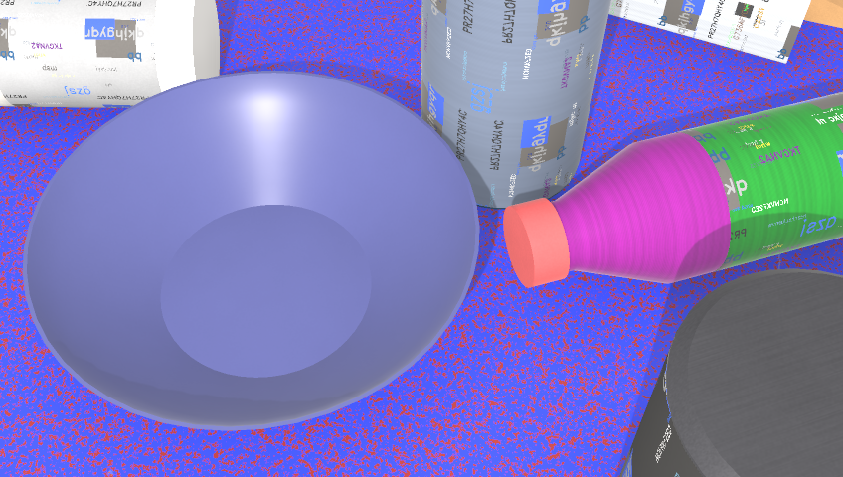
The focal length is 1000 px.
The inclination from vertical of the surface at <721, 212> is 44°.
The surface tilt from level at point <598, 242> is 58°.
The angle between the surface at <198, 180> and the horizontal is 40°.
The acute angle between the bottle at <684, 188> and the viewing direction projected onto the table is 72°.
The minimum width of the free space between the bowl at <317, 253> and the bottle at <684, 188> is 1.3 centimetres.
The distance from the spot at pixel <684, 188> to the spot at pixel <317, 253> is 13.6 centimetres.
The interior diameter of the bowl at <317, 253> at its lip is 15.0 centimetres.
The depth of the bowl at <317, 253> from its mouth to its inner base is 3.5 centimetres.
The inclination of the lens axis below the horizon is 53°.
